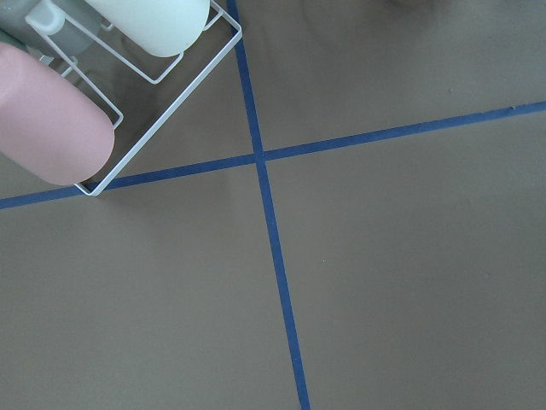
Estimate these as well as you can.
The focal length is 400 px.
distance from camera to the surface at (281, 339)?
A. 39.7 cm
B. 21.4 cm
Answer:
A
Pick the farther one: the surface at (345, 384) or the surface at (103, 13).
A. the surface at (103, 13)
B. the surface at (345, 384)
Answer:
B
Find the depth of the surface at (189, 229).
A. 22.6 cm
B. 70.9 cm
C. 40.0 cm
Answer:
C
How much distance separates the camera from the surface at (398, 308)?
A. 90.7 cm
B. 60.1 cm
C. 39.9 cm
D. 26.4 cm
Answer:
C
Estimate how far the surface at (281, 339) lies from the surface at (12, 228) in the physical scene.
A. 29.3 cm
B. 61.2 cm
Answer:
A
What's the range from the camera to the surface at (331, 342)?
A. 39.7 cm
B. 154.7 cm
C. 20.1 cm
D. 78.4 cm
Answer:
A
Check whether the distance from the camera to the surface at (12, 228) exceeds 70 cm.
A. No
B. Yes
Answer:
A
